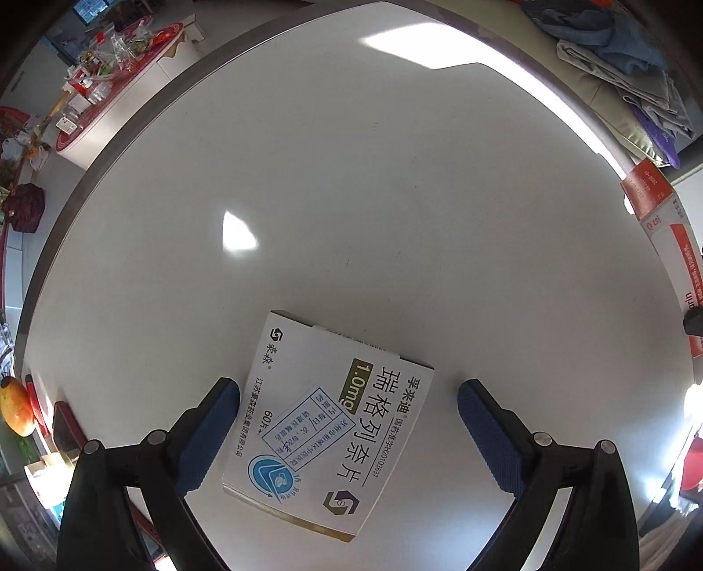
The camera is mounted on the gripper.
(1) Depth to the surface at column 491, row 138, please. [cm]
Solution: I'd estimate 11.7 centimetres.
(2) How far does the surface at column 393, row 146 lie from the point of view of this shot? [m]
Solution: About 0.120 metres.
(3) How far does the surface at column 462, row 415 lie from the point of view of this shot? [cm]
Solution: I'd say 10.3 centimetres.
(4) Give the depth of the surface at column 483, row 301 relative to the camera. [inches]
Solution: Depth: 4.4 inches.
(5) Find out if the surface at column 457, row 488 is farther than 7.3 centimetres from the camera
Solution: Yes.
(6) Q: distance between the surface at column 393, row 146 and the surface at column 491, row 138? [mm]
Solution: approx 61 millimetres
